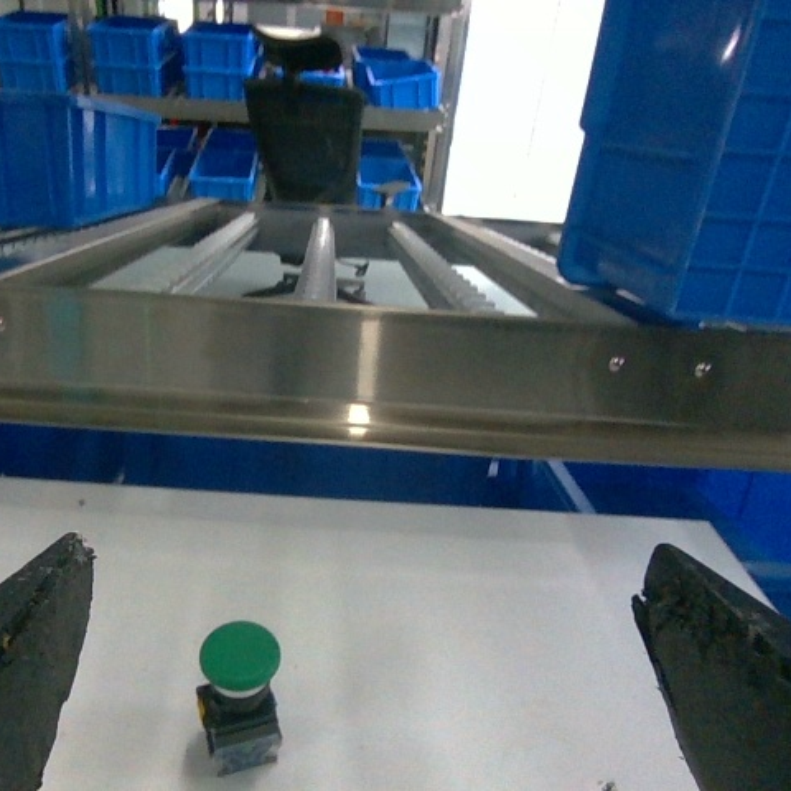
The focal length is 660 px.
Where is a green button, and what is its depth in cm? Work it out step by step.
Location: (239, 650)
Edges: (200, 656), (279, 656)
Apparent size = 279 - 200 = 79 px
True size ~ 3.7 cm
Distance from the camera = focal length * true size / apparent size = 660 * 3.7 / 79 = 30.9 cm
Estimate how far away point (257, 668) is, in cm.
30.4
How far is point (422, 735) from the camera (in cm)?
36.1
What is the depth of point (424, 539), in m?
0.512
